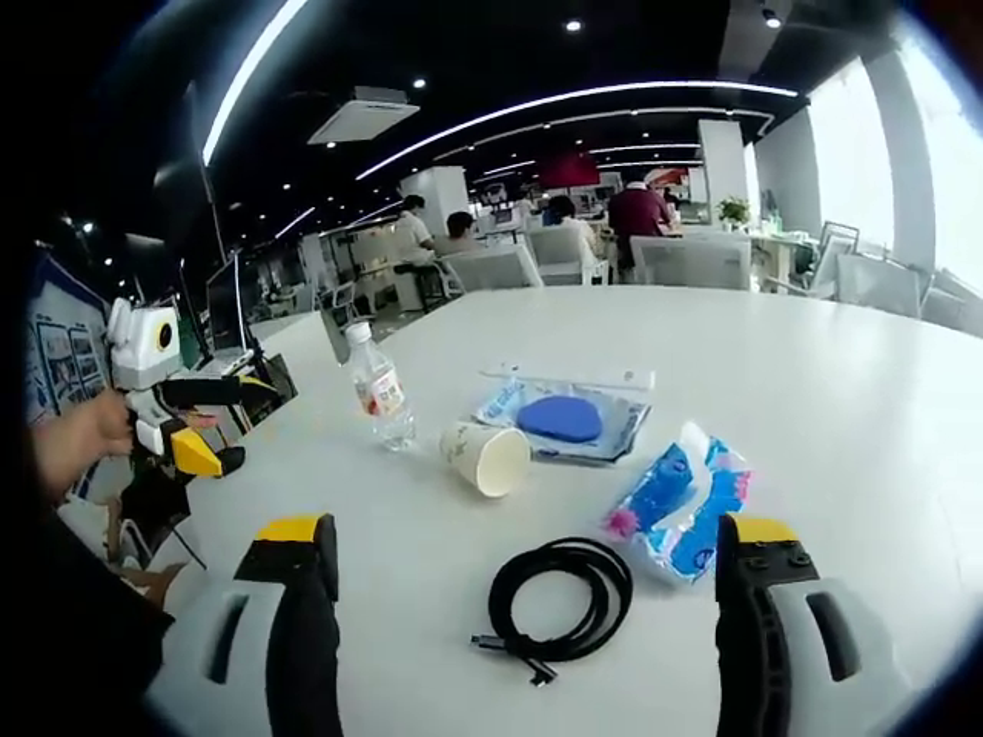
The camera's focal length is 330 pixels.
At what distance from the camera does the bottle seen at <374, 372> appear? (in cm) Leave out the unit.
37.5
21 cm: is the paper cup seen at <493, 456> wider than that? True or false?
False.
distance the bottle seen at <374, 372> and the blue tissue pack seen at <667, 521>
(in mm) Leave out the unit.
353
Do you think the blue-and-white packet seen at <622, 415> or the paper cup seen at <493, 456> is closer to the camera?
paper cup
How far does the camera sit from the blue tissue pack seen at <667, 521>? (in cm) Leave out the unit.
20.6
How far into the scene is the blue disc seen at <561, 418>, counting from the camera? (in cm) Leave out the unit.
40.9
